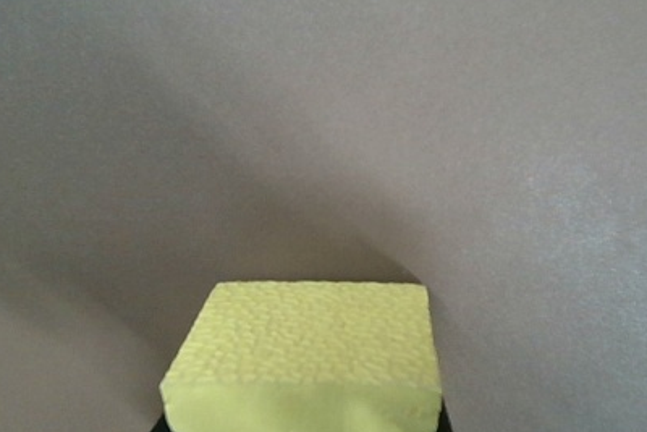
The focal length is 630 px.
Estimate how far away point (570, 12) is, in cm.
16.4
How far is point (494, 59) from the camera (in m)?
0.168
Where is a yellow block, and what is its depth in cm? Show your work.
Location: (303, 387)
Edges: (173, 431), (434, 431)
Apparent size = 434 − 173 = 261 px
Real size ≈ 5.4 cm
Depth = focal length × real size ÷ apparent size = 630 × 5.4 ÷ 261 = 13.0 cm
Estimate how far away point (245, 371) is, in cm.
12.7
